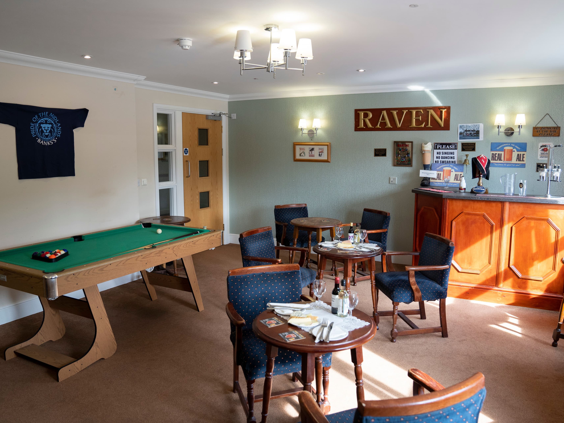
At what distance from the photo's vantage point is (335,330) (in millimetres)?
2123

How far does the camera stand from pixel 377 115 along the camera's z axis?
5881mm

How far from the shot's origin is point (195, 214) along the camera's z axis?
6499mm

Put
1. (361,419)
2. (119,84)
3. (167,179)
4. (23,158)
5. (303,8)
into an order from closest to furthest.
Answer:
1. (361,419)
2. (303,8)
3. (23,158)
4. (119,84)
5. (167,179)

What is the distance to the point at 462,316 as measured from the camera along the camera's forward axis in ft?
13.4

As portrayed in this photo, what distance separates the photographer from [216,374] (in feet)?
10.0

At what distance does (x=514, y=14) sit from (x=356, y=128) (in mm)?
3349

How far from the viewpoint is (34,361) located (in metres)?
3.26

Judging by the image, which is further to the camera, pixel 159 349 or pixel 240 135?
pixel 240 135

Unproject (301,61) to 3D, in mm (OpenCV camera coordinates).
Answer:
(188, -1469, 4033)

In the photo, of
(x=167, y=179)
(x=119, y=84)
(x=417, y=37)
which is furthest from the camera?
(x=167, y=179)

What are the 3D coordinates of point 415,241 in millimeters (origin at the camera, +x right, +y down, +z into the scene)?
(1672, 377, 5142)

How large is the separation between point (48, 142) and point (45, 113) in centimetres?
28

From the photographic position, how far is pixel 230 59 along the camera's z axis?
4.16 m

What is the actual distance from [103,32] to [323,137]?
372 cm

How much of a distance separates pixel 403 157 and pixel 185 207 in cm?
330

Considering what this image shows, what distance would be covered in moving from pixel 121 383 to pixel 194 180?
389cm

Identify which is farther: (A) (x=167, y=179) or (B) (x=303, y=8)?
(A) (x=167, y=179)

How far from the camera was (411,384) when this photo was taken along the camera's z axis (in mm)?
2902

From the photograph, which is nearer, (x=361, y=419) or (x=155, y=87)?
(x=361, y=419)

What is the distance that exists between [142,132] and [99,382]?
337 cm

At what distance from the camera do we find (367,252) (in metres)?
3.78

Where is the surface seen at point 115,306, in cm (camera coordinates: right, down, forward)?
(-176, 101, 439)
